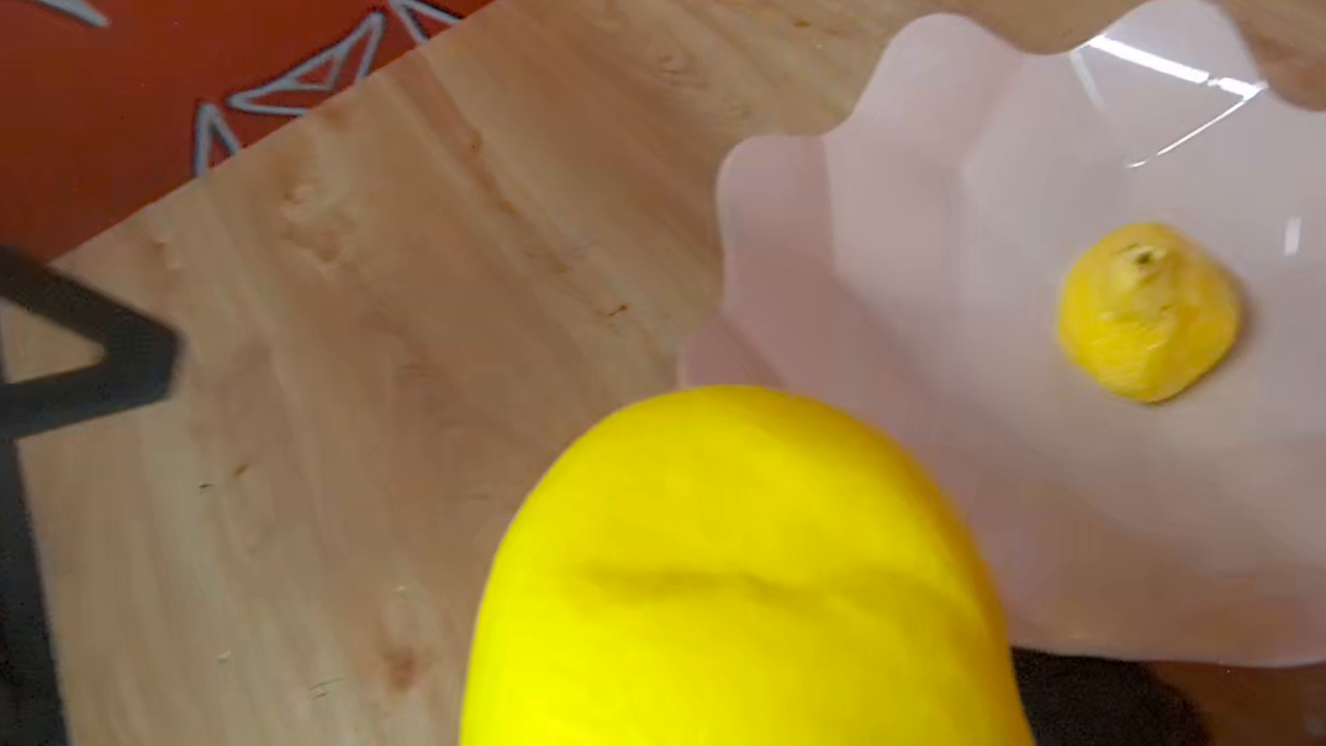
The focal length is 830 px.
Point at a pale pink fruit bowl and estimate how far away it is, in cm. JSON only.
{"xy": [1215, 528], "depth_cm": 26.2}
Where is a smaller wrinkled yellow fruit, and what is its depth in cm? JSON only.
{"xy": [1148, 317], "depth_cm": 27.3}
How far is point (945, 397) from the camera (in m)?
0.32
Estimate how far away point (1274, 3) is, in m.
0.41
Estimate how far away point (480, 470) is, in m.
0.35
